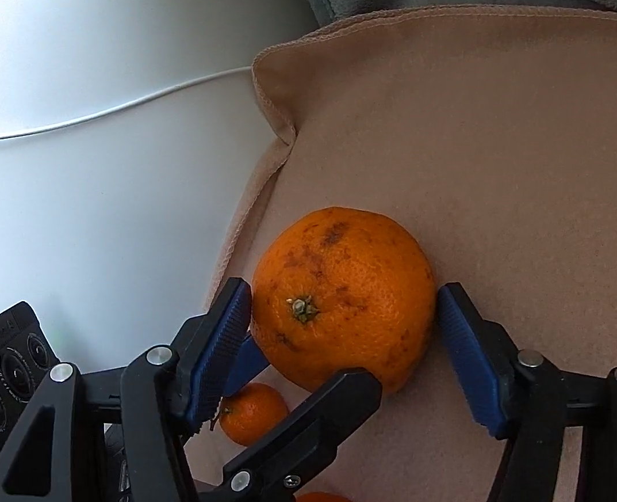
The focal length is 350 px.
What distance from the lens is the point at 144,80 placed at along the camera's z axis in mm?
160

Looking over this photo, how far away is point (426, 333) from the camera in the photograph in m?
0.11

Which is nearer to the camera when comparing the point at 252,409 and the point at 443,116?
the point at 443,116

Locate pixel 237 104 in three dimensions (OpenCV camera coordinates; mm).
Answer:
(-44, -86, 196)

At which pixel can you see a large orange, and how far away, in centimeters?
[343, 293], 10.7 centimeters

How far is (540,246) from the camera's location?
9.9cm

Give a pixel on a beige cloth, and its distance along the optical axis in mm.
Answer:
(596, 155), 85 mm

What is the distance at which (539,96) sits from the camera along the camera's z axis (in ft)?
0.33

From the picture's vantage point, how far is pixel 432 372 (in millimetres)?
123

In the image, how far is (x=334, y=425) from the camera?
9.6 cm

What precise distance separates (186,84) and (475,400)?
196 millimetres

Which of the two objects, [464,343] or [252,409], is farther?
[252,409]

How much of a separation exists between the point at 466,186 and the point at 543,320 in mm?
58

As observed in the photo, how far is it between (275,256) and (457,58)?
0.368 feet

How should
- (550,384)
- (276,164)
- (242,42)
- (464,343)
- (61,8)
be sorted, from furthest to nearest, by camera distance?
(276,164), (242,42), (61,8), (464,343), (550,384)

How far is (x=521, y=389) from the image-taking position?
0.221ft

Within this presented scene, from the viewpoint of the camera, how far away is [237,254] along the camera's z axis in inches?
8.93

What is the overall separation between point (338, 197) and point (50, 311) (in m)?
0.18

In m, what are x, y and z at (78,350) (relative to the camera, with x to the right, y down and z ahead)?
(-0.149, 0.070, 0.189)
